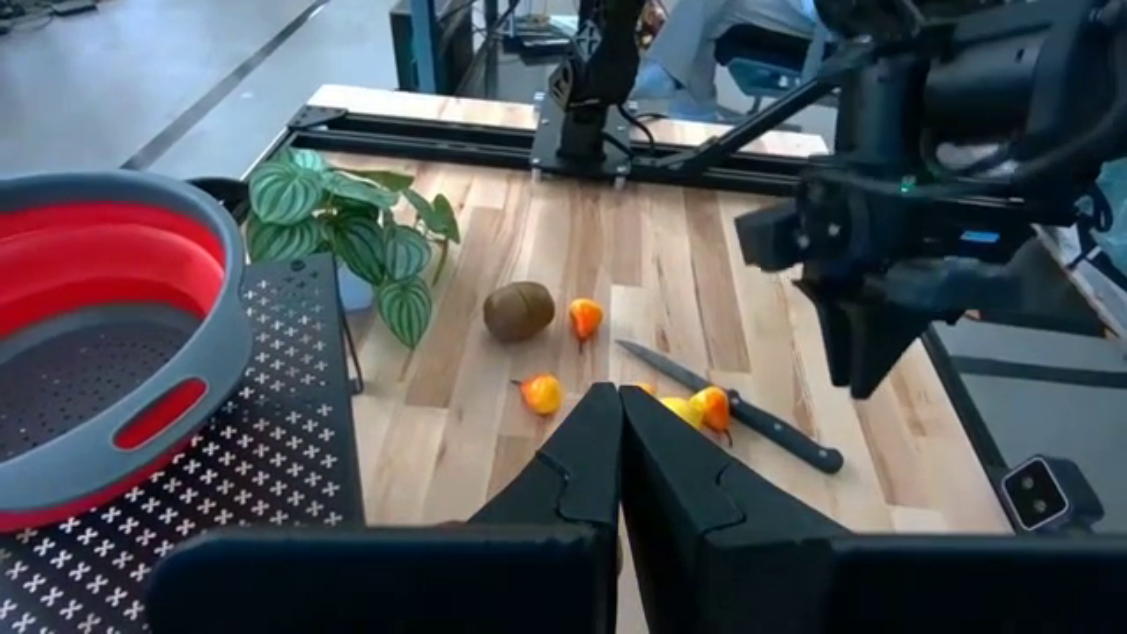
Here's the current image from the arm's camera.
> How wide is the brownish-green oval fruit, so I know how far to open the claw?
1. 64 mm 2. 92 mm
1
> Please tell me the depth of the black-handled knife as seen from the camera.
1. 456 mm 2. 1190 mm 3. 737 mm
1
